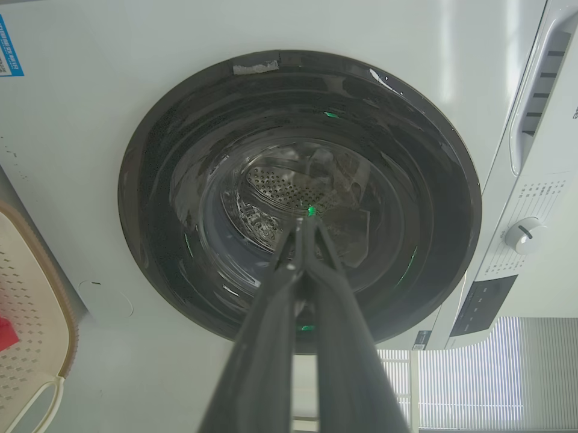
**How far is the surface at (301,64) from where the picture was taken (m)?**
0.318m or so.

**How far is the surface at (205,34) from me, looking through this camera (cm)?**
It's roughly 33.2cm from the lens.

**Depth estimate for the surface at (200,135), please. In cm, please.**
Its depth is about 37.2cm.

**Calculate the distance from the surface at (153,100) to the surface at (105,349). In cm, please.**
Straight line: 59.7cm.

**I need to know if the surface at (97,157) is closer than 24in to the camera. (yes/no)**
yes

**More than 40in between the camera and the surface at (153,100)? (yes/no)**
no

